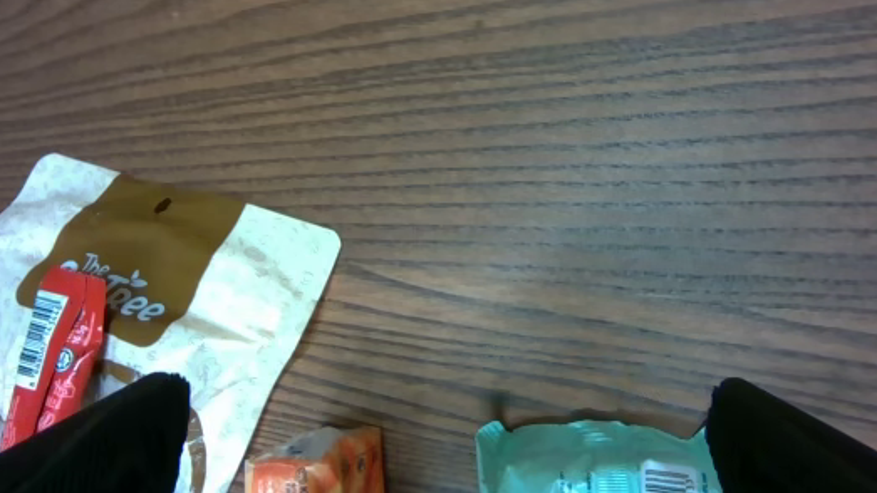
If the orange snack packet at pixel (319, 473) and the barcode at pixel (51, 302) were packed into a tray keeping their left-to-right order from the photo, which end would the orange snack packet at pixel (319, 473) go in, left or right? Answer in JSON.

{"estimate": "right"}

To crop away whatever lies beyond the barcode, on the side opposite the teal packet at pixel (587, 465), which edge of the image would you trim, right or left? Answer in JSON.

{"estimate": "left"}

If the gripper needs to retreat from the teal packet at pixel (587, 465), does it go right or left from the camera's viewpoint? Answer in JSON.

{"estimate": "left"}

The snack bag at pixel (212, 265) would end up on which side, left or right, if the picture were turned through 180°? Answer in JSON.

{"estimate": "right"}

